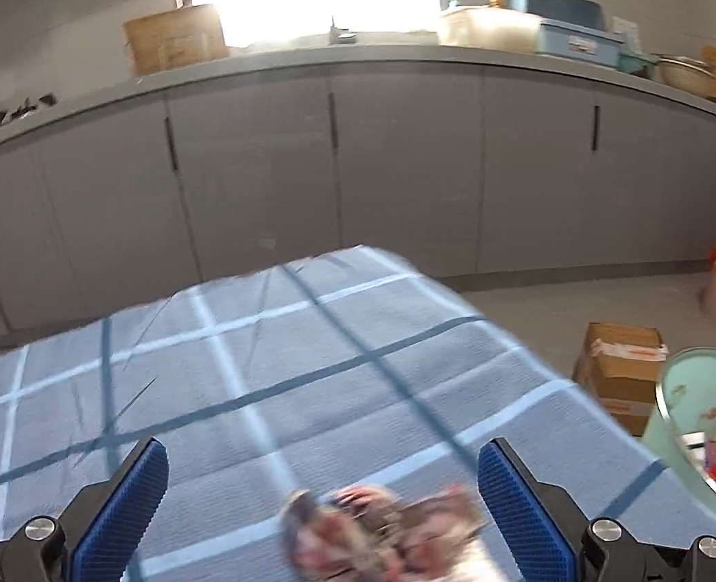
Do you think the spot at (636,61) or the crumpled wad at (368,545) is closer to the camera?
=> the crumpled wad at (368,545)
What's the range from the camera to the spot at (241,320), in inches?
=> approx. 15.1 inches
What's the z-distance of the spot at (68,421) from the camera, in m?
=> approx. 0.261 meters
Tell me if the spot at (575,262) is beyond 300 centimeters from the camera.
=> no
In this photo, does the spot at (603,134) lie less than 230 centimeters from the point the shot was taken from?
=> yes
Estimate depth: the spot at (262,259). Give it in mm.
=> approx. 1202 millimeters
